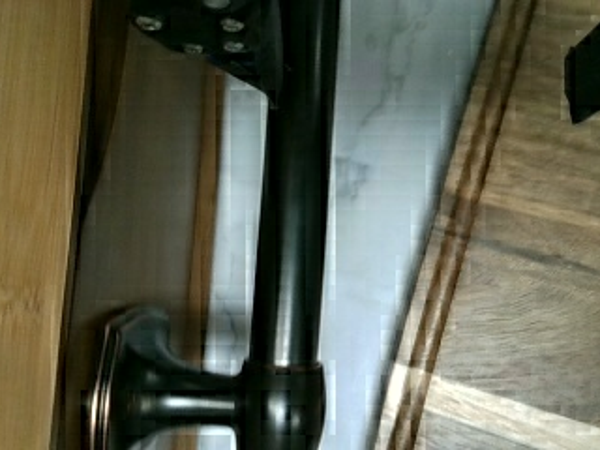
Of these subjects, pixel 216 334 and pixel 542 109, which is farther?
pixel 216 334

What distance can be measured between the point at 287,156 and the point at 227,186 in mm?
89

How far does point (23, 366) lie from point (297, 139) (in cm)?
9.6

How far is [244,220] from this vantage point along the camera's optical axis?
0.260 meters

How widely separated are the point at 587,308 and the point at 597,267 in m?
0.017

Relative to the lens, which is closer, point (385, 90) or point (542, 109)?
point (542, 109)

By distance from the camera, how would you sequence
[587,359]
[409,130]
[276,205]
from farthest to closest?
[409,130] → [587,359] → [276,205]

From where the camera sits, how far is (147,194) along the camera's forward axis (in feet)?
0.622

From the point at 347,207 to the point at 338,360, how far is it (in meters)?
0.067

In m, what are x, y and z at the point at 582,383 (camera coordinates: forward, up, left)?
(0.225, -0.062, -0.110)

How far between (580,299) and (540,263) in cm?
2.0

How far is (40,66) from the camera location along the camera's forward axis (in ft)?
0.463

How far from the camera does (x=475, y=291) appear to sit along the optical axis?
0.764ft

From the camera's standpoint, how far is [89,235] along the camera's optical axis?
0.149m

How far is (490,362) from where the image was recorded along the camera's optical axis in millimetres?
230

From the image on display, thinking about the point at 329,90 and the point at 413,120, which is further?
the point at 413,120

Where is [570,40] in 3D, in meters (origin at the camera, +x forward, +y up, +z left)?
(0.235, 0.075, -0.111)

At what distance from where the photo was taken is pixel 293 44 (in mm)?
177

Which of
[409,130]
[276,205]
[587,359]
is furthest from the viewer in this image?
[409,130]

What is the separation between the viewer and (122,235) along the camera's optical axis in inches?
6.80

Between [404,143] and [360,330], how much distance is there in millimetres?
84

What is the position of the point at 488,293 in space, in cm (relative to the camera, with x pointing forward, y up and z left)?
(23.2, -2.7, -7.6)

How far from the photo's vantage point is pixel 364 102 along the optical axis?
0.257m
